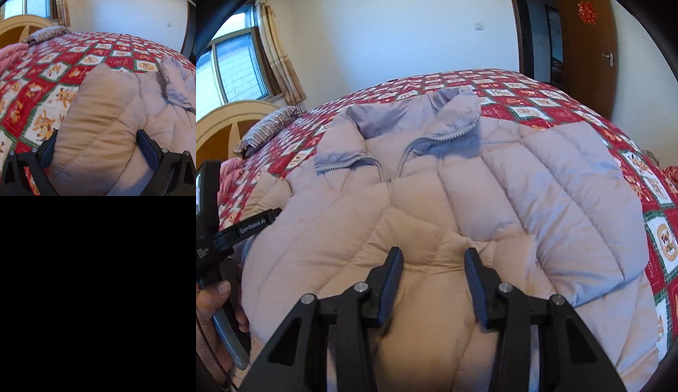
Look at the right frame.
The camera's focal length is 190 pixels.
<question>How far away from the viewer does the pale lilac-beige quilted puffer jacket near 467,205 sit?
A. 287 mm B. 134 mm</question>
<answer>B</answer>
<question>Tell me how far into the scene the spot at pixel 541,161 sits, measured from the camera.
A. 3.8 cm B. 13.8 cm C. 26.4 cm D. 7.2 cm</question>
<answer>B</answer>
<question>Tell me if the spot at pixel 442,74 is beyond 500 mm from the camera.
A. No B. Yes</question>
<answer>B</answer>
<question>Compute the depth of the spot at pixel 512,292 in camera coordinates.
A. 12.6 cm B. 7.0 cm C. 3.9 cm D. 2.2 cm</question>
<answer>B</answer>
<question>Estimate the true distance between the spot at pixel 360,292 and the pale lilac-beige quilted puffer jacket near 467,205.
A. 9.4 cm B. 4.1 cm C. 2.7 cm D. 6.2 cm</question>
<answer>A</answer>
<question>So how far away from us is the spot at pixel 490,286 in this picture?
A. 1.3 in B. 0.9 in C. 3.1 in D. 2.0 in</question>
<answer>C</answer>
